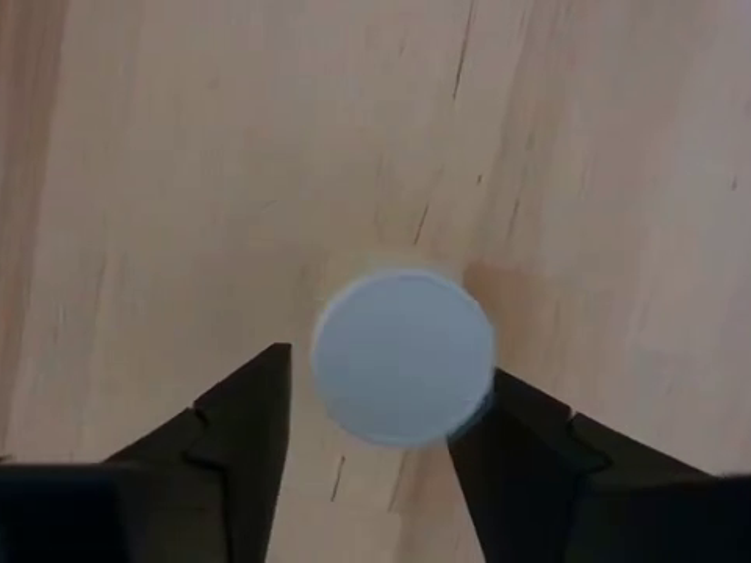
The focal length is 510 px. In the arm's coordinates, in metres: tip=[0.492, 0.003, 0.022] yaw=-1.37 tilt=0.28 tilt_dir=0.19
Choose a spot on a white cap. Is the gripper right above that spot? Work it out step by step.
White cap: pixel (401, 358)
Going straight down, the gripper lands at: (374, 374)
Error right in the picture ≈ 0.001 m
Error up in the picture ≈ 0.011 m
Picture right, in the arm's axes = (cos(yaw), sin(yaw)) = (cos(-1.37), sin(-1.37)) = (0.199, -0.980)
Picture up, in the arm's axes = (-sin(yaw), cos(yaw)) = (0.980, 0.199)
Move = error right · picture right + error up · picture up = 0.001 · (0.199, -0.980) + 0.011 · (0.980, 0.199) = (0.011, 0.001) m
Target = tip + move = (0.492, 0.003) + (0.011, 0.001) = (0.503, 0.004) m
Length of the move = √(0.011² + 0.001²) = 0.011 m
Lined up (within 0.02 m)? 0.011 < 0.02, so yes
